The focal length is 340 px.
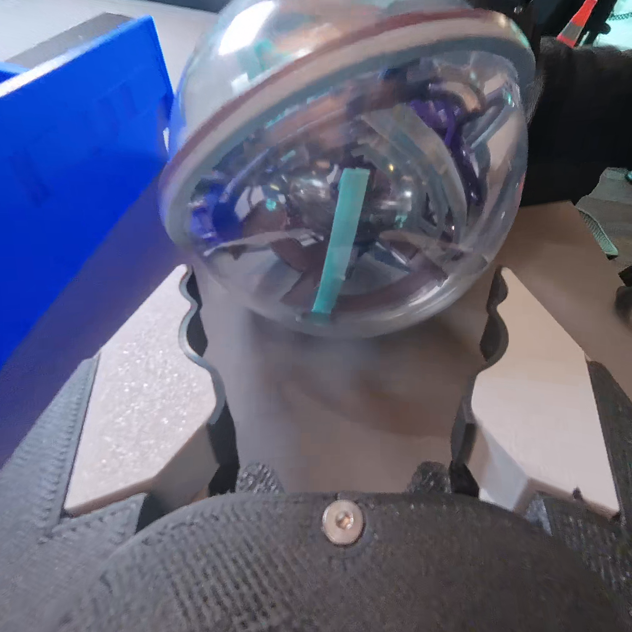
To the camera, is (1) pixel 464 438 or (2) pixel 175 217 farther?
(2) pixel 175 217

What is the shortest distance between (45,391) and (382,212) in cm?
17.9

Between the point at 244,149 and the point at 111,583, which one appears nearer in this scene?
the point at 111,583

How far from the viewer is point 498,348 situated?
0.300ft

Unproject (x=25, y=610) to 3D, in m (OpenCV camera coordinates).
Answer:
(-0.038, 0.038, 0.052)

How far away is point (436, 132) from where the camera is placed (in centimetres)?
9.6

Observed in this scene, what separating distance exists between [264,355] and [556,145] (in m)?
0.331

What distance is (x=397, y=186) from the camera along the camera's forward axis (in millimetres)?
99

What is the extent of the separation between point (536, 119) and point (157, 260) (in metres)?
0.336

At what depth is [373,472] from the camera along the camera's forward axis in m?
0.163

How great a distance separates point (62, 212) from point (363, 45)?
7.35 inches

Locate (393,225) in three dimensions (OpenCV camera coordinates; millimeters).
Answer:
(26, -30, 107)

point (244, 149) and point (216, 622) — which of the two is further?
point (244, 149)

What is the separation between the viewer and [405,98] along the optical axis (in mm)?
88

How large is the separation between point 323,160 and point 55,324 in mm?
182

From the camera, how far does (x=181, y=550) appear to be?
0.052 meters

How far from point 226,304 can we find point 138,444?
0.487 ft

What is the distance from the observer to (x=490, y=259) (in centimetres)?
13.1

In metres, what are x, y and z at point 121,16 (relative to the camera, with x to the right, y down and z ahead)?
(-0.289, -0.455, 0.506)

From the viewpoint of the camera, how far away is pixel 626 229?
60.36 inches

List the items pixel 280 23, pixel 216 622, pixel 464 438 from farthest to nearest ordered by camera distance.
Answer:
pixel 280 23, pixel 464 438, pixel 216 622

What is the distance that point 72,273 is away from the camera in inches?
8.44

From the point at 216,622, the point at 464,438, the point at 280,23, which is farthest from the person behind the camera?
the point at 280,23
